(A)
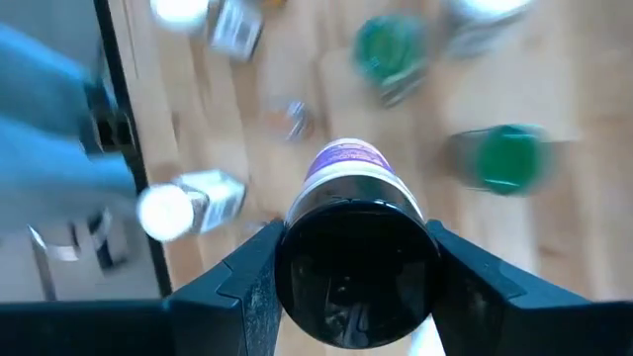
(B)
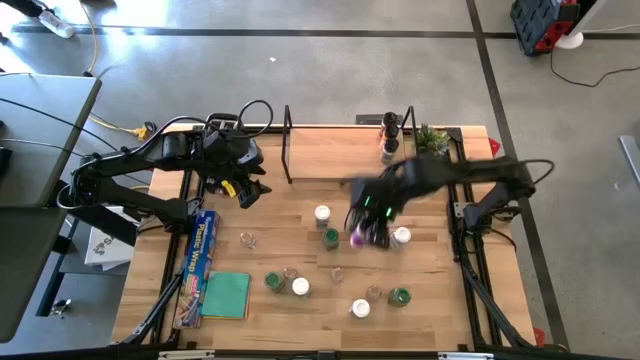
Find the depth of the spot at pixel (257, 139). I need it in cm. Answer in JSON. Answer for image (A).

{"answer_cm": 35.2}

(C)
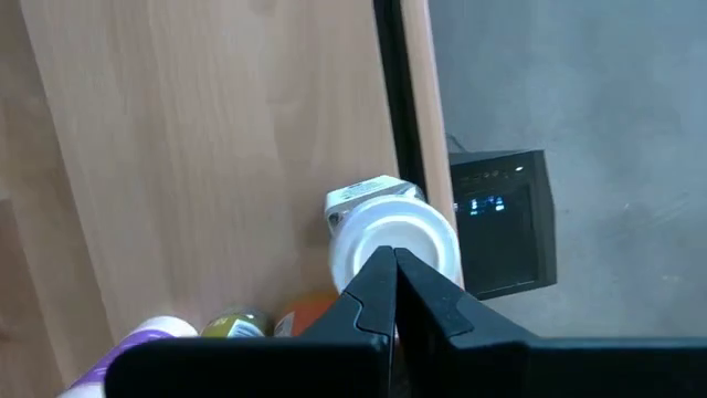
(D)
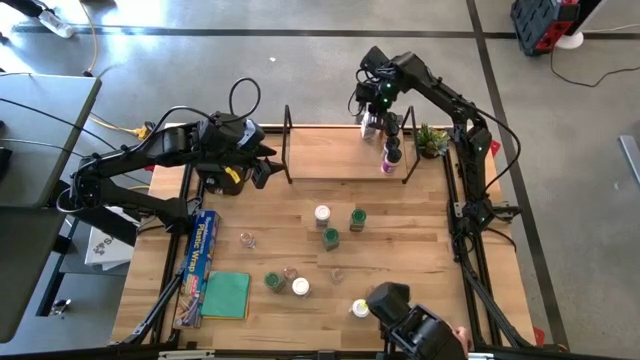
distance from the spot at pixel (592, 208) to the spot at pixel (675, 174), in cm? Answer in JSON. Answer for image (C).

{"answer_cm": 29.7}

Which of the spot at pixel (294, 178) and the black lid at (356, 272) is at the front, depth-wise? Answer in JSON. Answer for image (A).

{"answer": "black lid at (356, 272)"}

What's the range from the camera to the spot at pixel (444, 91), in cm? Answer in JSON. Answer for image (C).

{"answer_cm": 105.5}

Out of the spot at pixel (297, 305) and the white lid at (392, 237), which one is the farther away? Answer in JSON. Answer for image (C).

{"answer": "spot at pixel (297, 305)"}

